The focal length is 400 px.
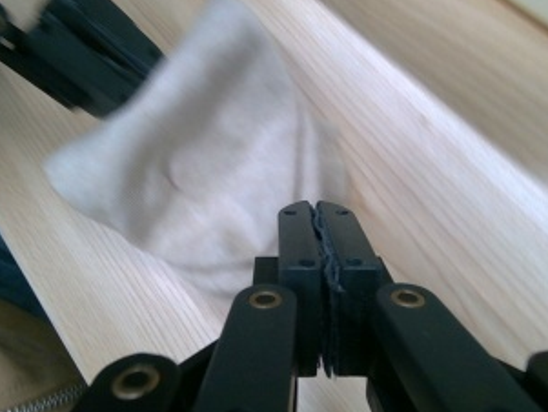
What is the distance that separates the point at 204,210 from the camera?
14.6 centimetres

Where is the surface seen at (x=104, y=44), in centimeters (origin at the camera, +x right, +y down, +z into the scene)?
(-4.9, -4.7, 11.4)

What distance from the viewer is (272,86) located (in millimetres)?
140

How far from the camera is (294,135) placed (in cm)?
13.8

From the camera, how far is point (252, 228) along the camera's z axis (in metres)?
0.133

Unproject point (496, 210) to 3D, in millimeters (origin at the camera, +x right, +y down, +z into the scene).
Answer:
(75, 2, 132)

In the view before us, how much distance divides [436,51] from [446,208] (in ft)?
0.199

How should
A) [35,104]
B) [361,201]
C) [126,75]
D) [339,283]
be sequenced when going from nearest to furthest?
[339,283] < [126,75] < [361,201] < [35,104]

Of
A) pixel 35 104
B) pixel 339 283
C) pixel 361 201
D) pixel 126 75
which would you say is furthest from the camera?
pixel 35 104

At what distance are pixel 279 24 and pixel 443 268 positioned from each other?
0.116 m

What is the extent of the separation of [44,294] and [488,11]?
0.207 meters

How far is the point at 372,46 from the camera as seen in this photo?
0.506 ft

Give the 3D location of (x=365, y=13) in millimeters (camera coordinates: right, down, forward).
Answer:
(37, -77, 158)

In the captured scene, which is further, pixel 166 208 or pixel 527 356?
pixel 166 208

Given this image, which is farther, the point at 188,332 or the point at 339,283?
the point at 188,332

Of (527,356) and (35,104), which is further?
(35,104)

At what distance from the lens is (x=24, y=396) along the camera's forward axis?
0.183m

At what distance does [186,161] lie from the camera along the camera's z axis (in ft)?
0.463

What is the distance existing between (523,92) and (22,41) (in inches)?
6.18

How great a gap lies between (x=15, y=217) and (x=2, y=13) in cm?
10.6

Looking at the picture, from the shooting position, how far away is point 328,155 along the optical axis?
146mm

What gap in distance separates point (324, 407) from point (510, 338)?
6.3 centimetres

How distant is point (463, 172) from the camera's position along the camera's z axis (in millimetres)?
137
